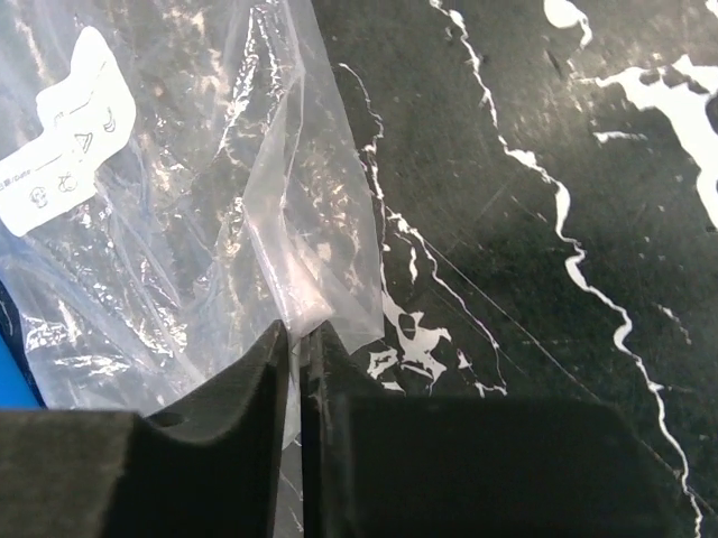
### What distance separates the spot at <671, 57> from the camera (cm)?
12.2

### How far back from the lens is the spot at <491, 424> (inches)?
1.3

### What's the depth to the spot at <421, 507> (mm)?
30

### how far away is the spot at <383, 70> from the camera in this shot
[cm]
15.6

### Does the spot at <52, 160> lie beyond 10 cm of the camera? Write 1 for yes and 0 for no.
1

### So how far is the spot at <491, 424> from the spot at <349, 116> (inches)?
5.8

